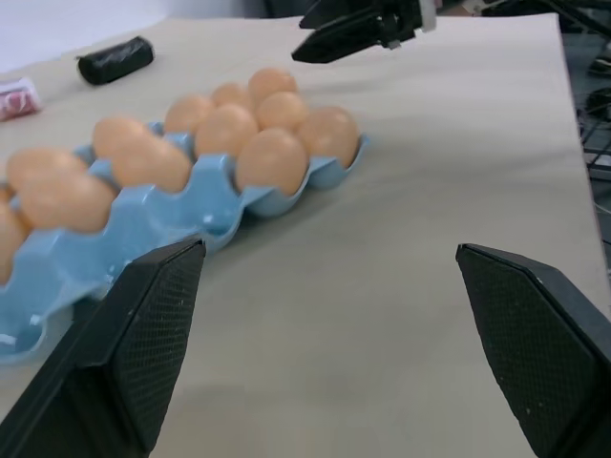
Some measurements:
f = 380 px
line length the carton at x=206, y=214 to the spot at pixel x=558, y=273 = 17.6 cm.
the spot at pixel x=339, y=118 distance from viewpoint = 24.3 cm.
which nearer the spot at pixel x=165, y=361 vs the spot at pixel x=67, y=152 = The spot at pixel x=165, y=361.
